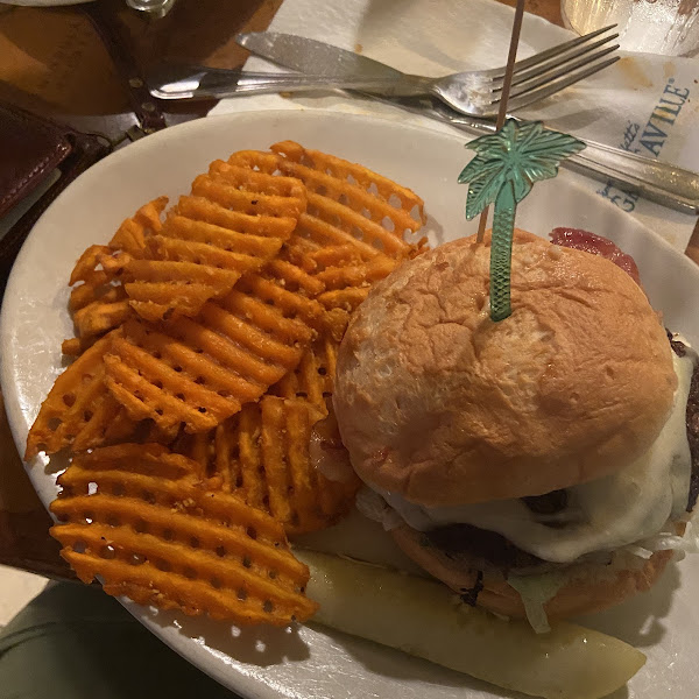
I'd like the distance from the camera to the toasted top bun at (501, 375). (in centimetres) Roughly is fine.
Close to 28 cm.
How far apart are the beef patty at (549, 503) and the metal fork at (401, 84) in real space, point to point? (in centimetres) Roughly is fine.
That's roughly 23 cm.
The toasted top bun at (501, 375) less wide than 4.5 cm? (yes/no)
No.
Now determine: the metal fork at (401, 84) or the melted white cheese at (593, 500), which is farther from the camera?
It would be the metal fork.
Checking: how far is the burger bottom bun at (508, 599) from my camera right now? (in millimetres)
Around 315 mm.
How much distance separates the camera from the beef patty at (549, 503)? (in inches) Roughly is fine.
Close to 12 in.
